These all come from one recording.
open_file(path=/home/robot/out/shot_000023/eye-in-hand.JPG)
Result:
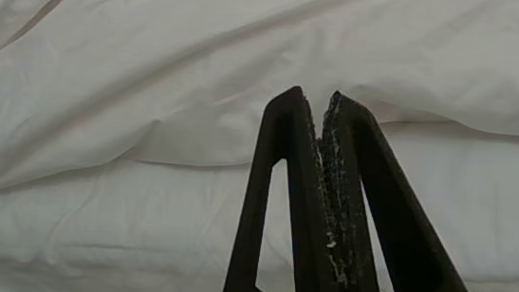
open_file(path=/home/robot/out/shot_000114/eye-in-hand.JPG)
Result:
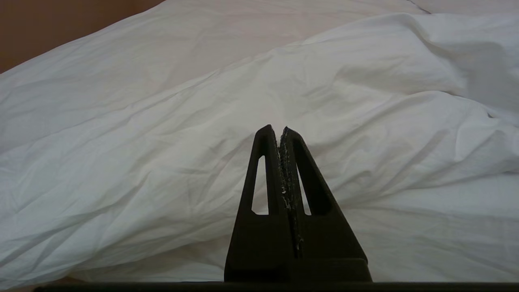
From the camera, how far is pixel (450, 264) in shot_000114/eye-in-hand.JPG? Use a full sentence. Pixel (450, 264) in shot_000114/eye-in-hand.JPG sits 0.406 m from the camera.
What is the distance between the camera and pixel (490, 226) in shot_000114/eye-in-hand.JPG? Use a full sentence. The camera sees pixel (490, 226) in shot_000114/eye-in-hand.JPG at a depth of 0.363 m.
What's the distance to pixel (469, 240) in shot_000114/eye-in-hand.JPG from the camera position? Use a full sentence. Pixel (469, 240) in shot_000114/eye-in-hand.JPG has a depth from the camera of 0.377 m.
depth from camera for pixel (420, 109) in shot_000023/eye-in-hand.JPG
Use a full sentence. The camera sees pixel (420, 109) in shot_000023/eye-in-hand.JPG at a depth of 0.386 m.
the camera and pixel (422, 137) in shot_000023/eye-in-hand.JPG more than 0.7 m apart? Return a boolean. false
